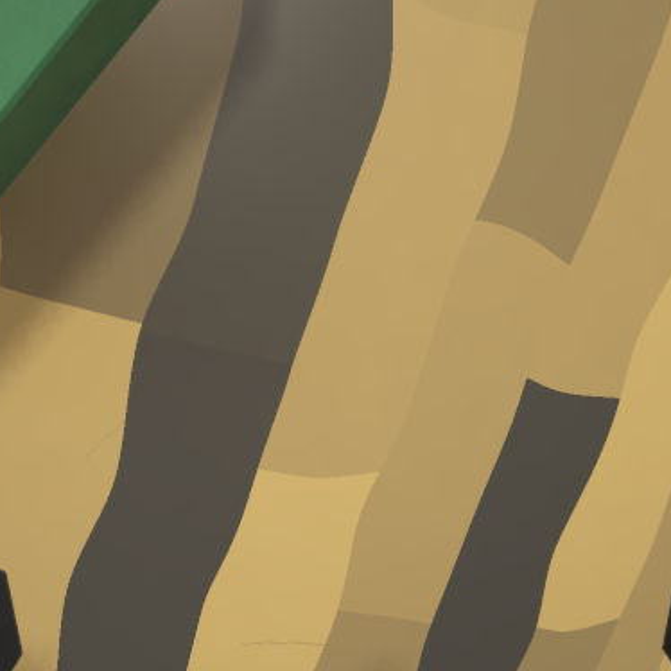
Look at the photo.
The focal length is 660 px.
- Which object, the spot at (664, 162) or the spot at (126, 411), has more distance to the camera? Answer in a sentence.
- Of the spot at (664, 162) and the spot at (126, 411), the one sitting further away is the spot at (664, 162).
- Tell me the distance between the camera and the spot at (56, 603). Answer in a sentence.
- The spot at (56, 603) appears at a camera distance of 17.4 cm.
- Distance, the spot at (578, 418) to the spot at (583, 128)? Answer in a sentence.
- Between the spot at (578, 418) and the spot at (583, 128), the distance is 8.6 cm.
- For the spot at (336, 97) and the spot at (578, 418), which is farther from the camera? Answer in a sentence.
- From the camera's viewpoint, the farther of the spot at (336, 97) and the spot at (578, 418) is the spot at (578, 418).
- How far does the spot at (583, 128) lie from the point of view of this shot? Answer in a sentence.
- The camera is separated from the spot at (583, 128) by 18.5 cm.
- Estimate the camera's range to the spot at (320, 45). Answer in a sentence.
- The distance between the lens and the spot at (320, 45) is 16.2 cm.
